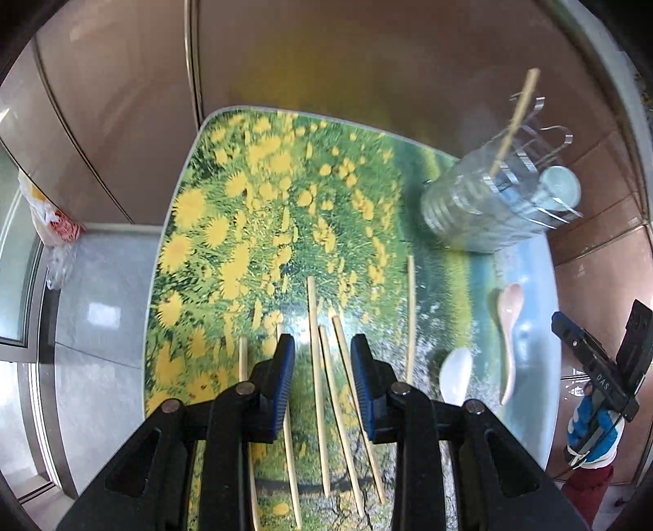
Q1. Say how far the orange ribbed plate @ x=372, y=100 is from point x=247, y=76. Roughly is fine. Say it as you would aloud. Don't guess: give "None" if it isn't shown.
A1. None

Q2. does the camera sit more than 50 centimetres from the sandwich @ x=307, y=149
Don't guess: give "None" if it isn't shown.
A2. None

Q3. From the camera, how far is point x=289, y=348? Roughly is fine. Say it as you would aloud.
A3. Eleven centimetres.

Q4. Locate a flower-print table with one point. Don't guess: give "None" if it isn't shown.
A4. x=252, y=212

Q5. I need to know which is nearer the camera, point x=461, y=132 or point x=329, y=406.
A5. Point x=329, y=406.

